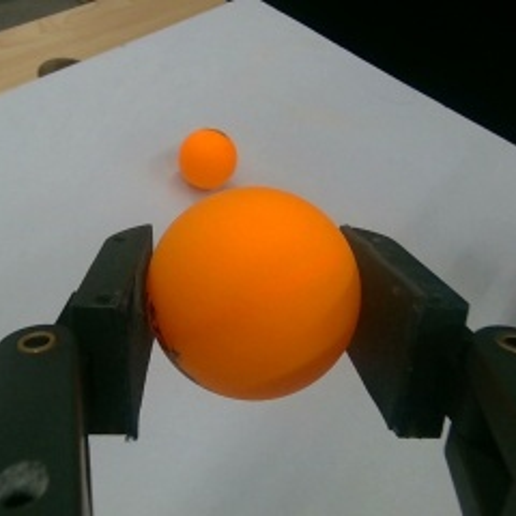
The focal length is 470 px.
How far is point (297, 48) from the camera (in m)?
0.471
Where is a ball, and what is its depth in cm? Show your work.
Pixel: (209, 158)
Endpoints: (179, 160), (235, 160)
Size in the image = 235 - 179 = 56 px
Actual size ~ 3.7 cm
Depth = focal length * actual size / size in the image = 470 * 3.7 / 56 = 31.1 cm
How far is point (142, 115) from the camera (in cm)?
36.7
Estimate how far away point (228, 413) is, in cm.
23.9
